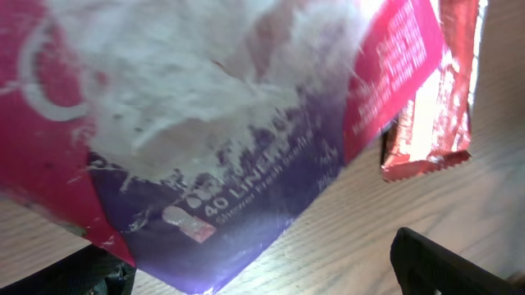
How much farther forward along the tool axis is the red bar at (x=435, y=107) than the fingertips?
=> 5.7 centimeters.
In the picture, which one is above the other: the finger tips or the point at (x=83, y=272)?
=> The finger tips.
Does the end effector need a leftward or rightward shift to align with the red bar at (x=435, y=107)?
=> Right.
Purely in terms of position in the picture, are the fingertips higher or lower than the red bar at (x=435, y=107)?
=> Lower.
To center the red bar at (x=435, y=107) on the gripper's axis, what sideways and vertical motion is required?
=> 8.6 centimeters right / 3.2 centimeters up.
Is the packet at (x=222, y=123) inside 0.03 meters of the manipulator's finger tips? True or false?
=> False.
